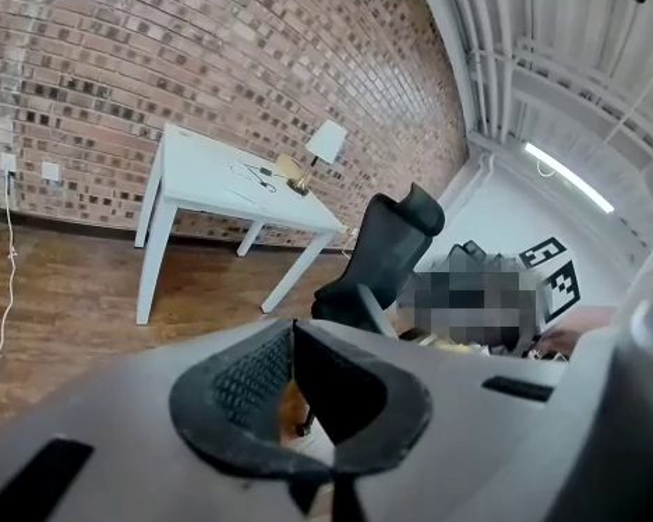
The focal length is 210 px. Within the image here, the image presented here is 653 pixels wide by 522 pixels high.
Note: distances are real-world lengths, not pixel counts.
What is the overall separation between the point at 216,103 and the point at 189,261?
95.5cm

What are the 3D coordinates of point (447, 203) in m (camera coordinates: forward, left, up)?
(3.478, -2.165, 0.943)

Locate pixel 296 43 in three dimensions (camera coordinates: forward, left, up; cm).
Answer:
(68.9, 10.4, 104.5)

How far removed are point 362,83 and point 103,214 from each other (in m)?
1.750

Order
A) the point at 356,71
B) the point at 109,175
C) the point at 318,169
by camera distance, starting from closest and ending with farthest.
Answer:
the point at 109,175 < the point at 356,71 < the point at 318,169

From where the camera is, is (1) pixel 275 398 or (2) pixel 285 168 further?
(2) pixel 285 168

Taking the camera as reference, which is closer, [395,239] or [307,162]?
[395,239]

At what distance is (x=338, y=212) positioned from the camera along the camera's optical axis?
200.2 centimetres

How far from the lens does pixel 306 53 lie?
751 millimetres

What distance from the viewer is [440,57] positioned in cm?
122.2

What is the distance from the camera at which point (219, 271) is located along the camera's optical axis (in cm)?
130.1

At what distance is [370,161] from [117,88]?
180.1 cm

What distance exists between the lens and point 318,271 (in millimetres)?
2109

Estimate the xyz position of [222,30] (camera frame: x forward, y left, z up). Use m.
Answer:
(0.475, 0.395, 0.940)

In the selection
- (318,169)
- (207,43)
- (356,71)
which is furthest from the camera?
(318,169)

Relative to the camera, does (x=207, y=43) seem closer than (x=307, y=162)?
Yes

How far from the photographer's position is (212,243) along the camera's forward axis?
4.489 ft

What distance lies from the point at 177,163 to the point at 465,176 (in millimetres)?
4175

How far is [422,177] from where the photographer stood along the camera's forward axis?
256.9cm

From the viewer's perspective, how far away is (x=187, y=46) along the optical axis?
17.87 inches

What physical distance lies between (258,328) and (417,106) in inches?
85.14

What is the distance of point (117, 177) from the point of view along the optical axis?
2.182 feet

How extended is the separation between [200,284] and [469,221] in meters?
3.759
